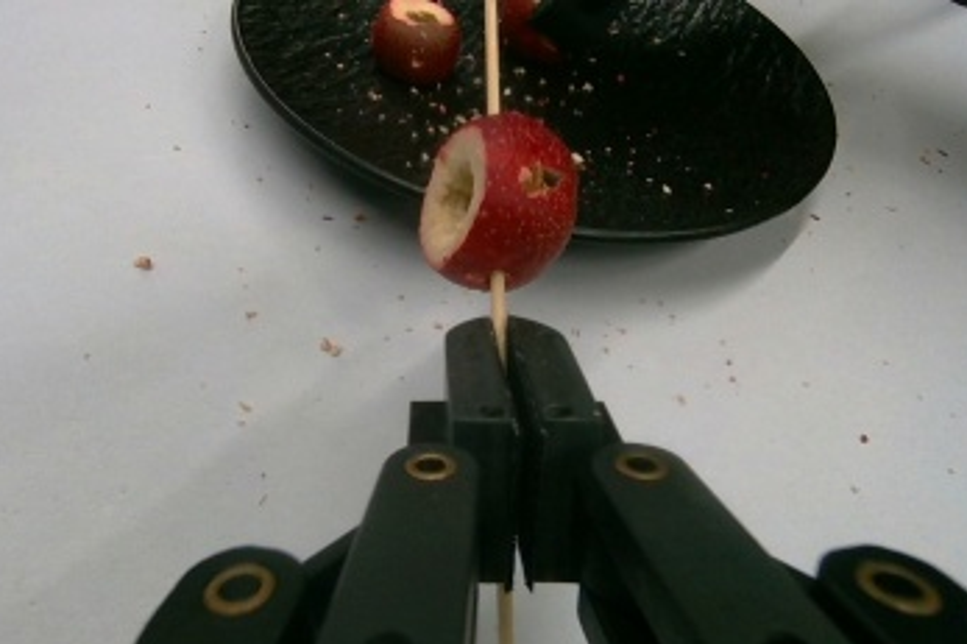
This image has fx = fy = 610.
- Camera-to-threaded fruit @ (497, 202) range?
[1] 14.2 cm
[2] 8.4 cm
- [2]
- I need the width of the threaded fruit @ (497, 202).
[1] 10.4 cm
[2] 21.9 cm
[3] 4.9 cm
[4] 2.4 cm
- [4]
